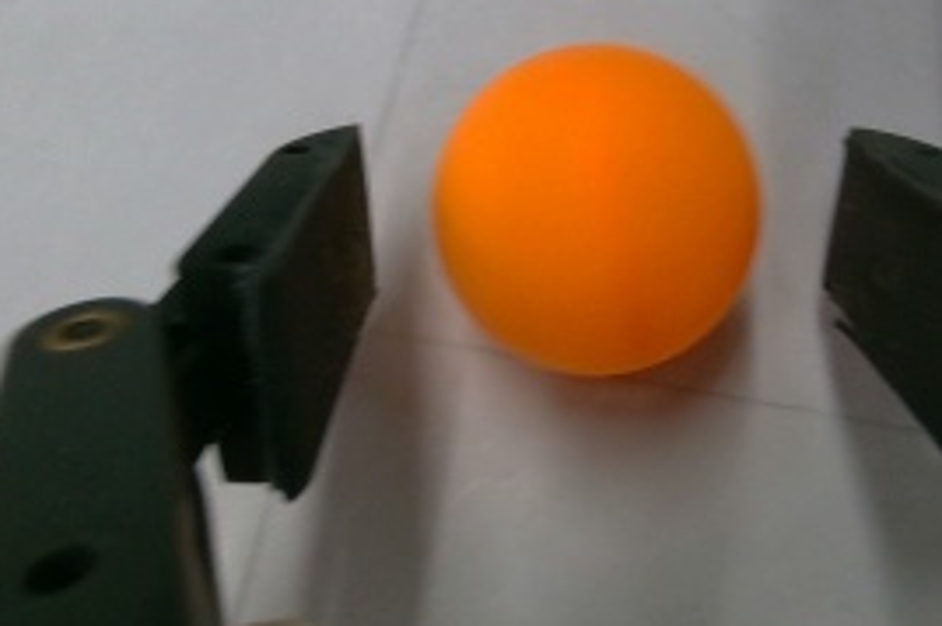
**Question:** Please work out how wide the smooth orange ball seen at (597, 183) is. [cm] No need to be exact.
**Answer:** 4cm

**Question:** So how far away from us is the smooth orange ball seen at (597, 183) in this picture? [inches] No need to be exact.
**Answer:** 3in

